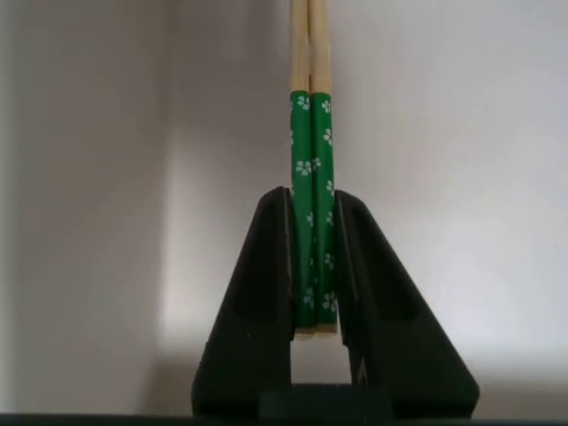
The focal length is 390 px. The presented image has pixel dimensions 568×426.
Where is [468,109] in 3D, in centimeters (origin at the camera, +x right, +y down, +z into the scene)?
(10.5, -5.9, 21.9)

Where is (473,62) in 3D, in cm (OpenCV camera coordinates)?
(10.6, -8.5, 21.5)

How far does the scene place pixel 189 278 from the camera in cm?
24.9

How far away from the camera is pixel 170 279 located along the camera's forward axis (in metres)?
0.248

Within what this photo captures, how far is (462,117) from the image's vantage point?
0.722 ft

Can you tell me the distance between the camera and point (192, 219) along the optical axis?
0.241 m

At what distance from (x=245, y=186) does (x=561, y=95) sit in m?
0.185

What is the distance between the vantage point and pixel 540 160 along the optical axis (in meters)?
0.218

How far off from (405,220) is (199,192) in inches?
4.94

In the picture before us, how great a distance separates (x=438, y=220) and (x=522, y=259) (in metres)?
0.054

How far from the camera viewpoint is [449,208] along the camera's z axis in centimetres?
22.6

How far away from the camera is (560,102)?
21.3cm

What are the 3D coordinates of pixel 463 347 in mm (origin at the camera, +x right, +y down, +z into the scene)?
(110, 82, 236)

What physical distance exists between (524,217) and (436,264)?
0.187 ft

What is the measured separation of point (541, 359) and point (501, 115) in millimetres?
151

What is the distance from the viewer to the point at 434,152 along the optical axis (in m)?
0.224

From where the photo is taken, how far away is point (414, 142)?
224mm

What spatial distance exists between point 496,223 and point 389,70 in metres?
0.108
